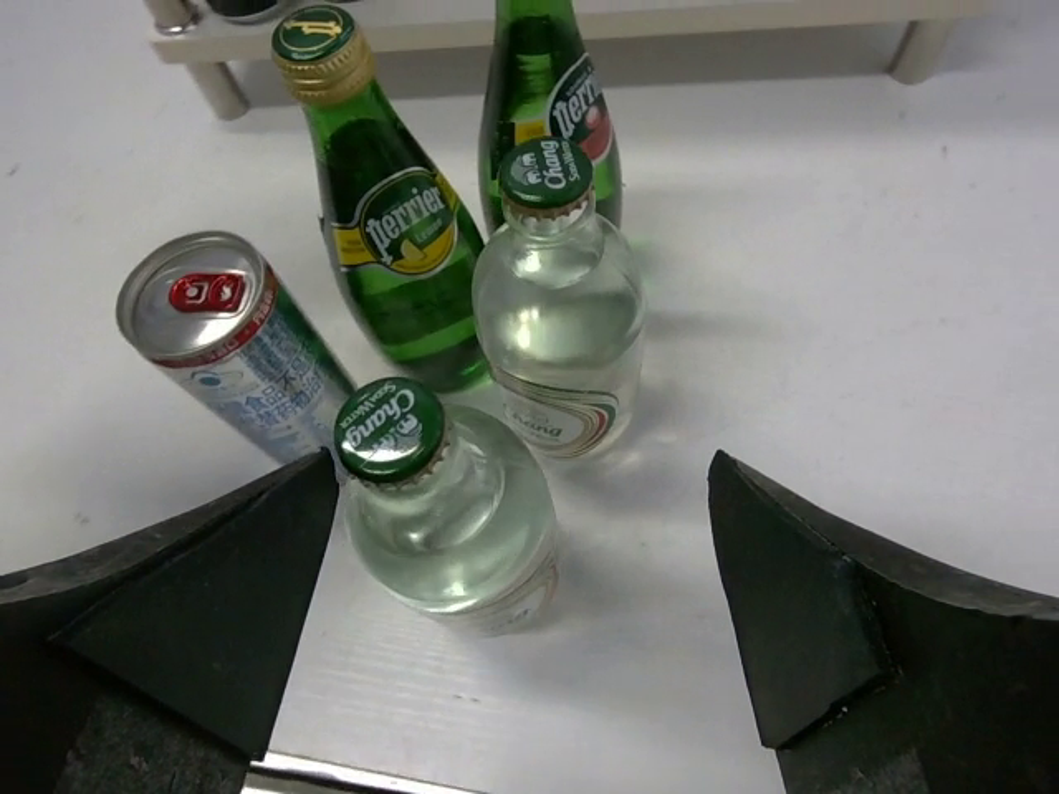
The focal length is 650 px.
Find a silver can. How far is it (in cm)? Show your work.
Location: (207, 313)
Edge pixels: (196, 396), (292, 300)
Span in pixels = √((292 − 196)² + (396 − 300)²) = 136 px
True span ≈ 4.7 cm
Distance from the camera = focal length × true span ÷ span in pixels = 650 × 4.7 ÷ 136 = 22.5 cm
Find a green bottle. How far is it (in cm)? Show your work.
Location: (402, 239)
Edge pixels: (323, 216), (445, 178)
Span in pixels = √((445 − 323)² + (216 − 178)²) = 128 px
True span ≈ 4.7 cm
Distance from the camera = focal length × true span ÷ span in pixels = 650 × 4.7 ÷ 128 = 23.9 cm
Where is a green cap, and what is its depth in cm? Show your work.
Location: (391, 422)
Edge pixels: (349, 471), (429, 392)
Span in pixels = √((429 − 349)² + (471 − 392)²) = 112 px
True span ≈ 2.6 cm
Distance from the camera = focal length × true span ÷ span in pixels = 650 × 2.6 ÷ 112 = 15.1 cm
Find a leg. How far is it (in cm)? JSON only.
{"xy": [920, 48], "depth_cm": 39.3}
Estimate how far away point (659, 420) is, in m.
0.324
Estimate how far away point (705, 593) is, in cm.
28.7
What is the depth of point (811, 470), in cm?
30.7
